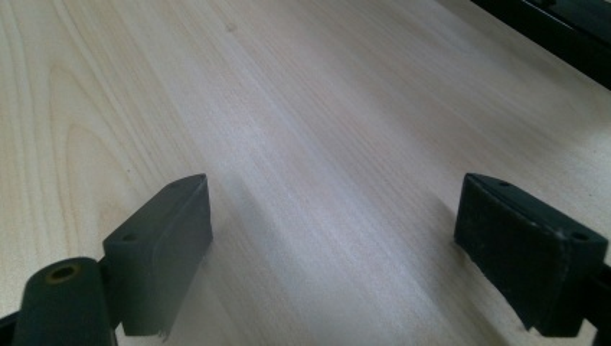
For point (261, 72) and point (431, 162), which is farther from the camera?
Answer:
Point (261, 72).
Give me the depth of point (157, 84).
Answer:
Approximately 0.137 meters.
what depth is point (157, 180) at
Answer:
Approximately 0.114 meters.
